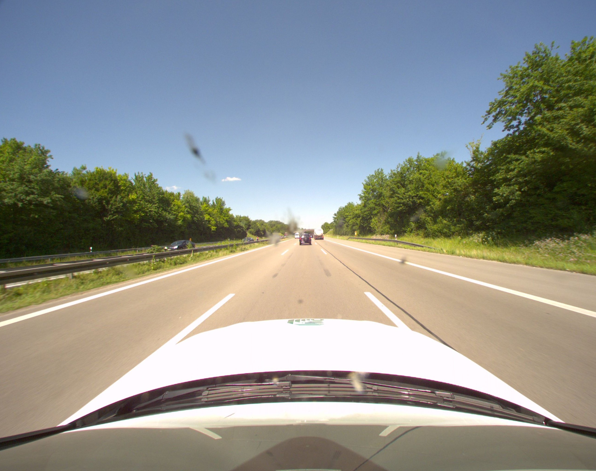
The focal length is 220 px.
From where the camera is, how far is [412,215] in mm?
30264

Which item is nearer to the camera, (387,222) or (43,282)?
(43,282)

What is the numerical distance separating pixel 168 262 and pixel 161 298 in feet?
24.0

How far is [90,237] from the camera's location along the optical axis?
32.2m

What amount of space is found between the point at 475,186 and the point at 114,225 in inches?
1865

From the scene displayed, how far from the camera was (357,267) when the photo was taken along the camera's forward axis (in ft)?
32.9

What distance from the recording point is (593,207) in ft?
37.7

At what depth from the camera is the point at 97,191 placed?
32769 mm

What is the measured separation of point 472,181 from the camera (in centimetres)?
1794

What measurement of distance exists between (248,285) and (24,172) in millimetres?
31058

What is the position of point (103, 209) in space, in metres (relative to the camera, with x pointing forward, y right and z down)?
(33.82, -28.71, -3.82)

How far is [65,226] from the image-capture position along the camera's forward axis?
92.8 feet

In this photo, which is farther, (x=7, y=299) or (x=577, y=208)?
(x=577, y=208)

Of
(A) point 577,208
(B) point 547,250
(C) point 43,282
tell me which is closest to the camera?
(C) point 43,282

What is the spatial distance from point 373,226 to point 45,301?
46997mm

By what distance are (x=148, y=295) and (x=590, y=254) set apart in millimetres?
16524

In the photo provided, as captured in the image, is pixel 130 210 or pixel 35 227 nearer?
pixel 35 227

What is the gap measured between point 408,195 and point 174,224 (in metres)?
45.5

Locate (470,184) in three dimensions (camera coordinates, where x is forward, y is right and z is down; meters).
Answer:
(18.41, 14.40, -4.25)

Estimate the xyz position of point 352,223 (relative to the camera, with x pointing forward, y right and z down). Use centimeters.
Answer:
(6653, 1644, -340)

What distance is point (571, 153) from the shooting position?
11.0m

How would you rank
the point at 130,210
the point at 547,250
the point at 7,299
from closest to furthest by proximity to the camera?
the point at 7,299
the point at 547,250
the point at 130,210

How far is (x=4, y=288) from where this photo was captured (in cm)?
616
